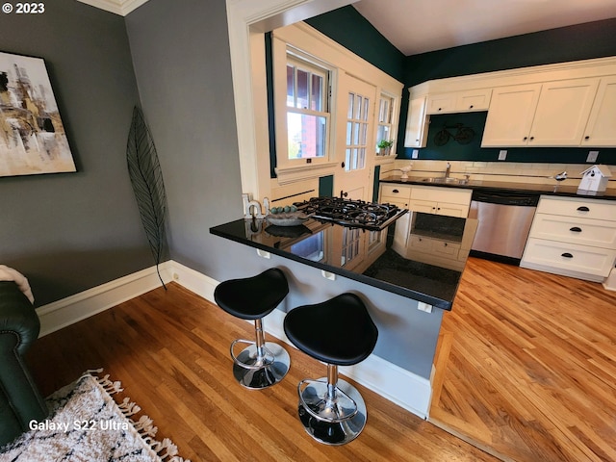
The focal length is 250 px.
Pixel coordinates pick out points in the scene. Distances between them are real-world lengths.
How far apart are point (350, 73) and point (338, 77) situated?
0.25 metres

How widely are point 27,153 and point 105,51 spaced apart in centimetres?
97

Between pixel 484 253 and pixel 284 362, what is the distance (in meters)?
2.88

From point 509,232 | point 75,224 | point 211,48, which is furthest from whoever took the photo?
point 509,232

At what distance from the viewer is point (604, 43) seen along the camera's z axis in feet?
8.53

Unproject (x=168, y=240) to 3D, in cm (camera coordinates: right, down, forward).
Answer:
(-143, 9, 256)

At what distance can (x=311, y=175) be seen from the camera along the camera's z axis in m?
2.22

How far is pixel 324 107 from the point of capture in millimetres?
2324

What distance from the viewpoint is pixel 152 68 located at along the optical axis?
1970mm

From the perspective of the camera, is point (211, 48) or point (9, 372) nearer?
point (9, 372)

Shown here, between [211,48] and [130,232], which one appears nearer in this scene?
[211,48]

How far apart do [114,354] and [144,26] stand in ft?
7.94

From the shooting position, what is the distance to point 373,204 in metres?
1.96

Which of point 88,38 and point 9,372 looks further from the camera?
point 88,38

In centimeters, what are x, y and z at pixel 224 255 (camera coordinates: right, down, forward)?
(-70, 21, 208)

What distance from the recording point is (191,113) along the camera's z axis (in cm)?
185

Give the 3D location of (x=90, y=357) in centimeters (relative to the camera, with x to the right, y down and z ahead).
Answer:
(-149, 87, 171)

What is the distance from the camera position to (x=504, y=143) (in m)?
3.07

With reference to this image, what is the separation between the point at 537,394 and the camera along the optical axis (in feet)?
4.78

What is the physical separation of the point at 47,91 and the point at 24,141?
373 mm

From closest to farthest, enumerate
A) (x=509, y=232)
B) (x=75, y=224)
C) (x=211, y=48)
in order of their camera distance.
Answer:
(x=211, y=48)
(x=75, y=224)
(x=509, y=232)

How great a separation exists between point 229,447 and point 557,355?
2192 mm

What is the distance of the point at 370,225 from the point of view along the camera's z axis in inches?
59.2
